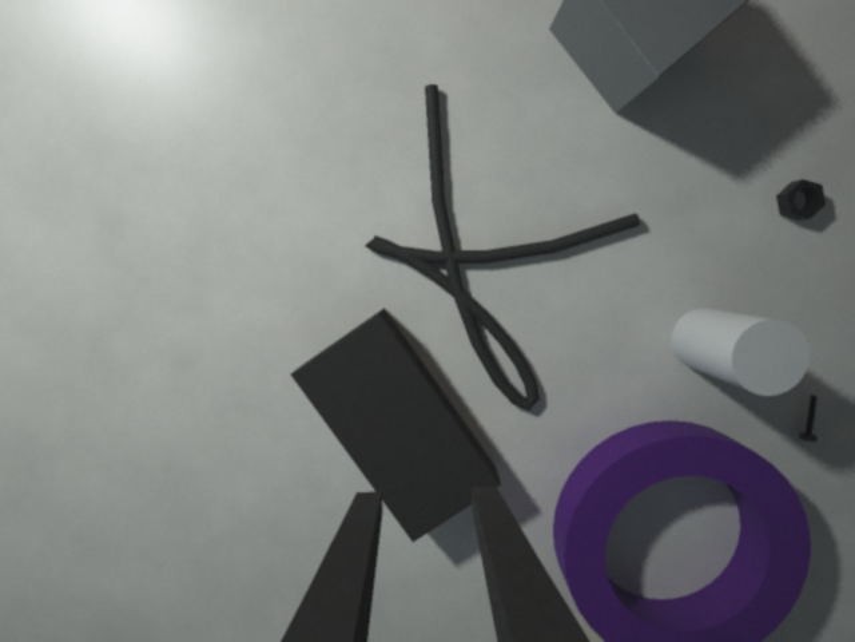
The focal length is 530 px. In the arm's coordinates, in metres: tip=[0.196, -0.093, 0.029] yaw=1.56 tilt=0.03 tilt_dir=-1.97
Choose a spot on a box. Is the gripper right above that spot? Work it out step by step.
Box: at (397, 424)
Going straight down, the gripper lands at: (429, 407)
Gap right in the image ≈ -0.015 m
Gap up in the image ≈ -0.007 m
Image right, in the arm's axes = (cos(yaw), sin(yaw)) = (cos(1.56), sin(1.56)) = (0.011, 1.000)
Image up, in the arm's axes = (-sin(yaw), cos(yaw)) = (-1.000, 0.011)
Move = gap right · image right + gap up · image up = -0.015 · (0.011, 1.000) + (-0.007) · (-1.000, 0.011) = (0.007, -0.015) m
New position = tip + move = (0.196, -0.093) + (0.007, -0.015) = (0.203, -0.108) m
Length of the move = √(0.007² + (-0.015)²) = 0.017 m
Lined up (within 0.02 m)? 0.017 < 0.02, so yes
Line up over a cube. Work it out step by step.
Cube: at (633, 39)
Going straight down, the gripper lands at: (429, 407)
Gap right in the image ≈ 0.081 m
Gap up in the image ≈ 0.145 m
Image right, in the arm's axes = (cos(yaw), sin(yaw)) = (cos(1.56), sin(1.56)) = (0.011, 1.000)
Image up, in the arm's axes = (-sin(yaw), cos(yaw)) = (-1.000, 0.011)
Move = gap right · image right + gap up · image up = 0.081 · (0.011, 1.000) + 0.145 · (-1.000, 0.011) = (-0.144, 0.083) m
New position = tip + move = (0.196, -0.093) + (-0.144, 0.083) = (0.052, -0.010) m
Length of the move = √((-0.144)² + 0.083²) = 0.166 m
Lined up before the move (within 0.02 m)? 0.166 ≥ 0.02, so no
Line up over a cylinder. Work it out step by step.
Cylinder: at (742, 349)
Going straight down, the gripper lands at: (429, 407)
Gap right in the image ≈ 0.123 m
Gap up in the image ≈ 0.027 m
Image right, in the arm's axes = (cos(yaw), sin(yaw)) = (cos(1.56), sin(1.56)) = (0.011, 1.000)
Image up, in the arm's axes = (-sin(yaw), cos(yaw)) = (-1.000, 0.011)
Move = gap right · image right + gap up · image up = 0.123 · (0.011, 1.000) + 0.027 · (-1.000, 0.011) = (-0.026, 0.123) m
New position = tip + move = (0.196, -0.093) + (-0.026, 0.123) = (0.170, 0.030) m
Length of the move = √((-0.026)² + 0.123²) = 0.126 m
Lined up before the move (within 0.02 m)? 0.126 ≥ 0.02, so no
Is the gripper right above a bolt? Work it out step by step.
Bolt: at (810, 421)
Going straight down, the gripper lands at: (429, 407)
Gap right in the image ≈ 0.185 m
Gap up in the image ≈ -0.018 m
Image right, in the arm's axes = (cos(yaw), sin(yaw)) = (cos(1.56), sin(1.56)) = (0.011, 1.000)
Image up, in the arm's axes = (-sin(yaw), cos(yaw)) = (-1.000, 0.011)
Move = gap right · image right + gap up · image up = 0.185 · (0.011, 1.000) + (-0.018) · (-1.000, 0.011) = (0.020, 0.185) m
New position = tip + move = (0.196, -0.093) + (0.020, 0.185) = (0.216, 0.092) m
Length of the move = √(0.020² + 0.185²) = 0.186 m
Lined up (within 0.02 m)? 0.186 ≥ 0.02, so no
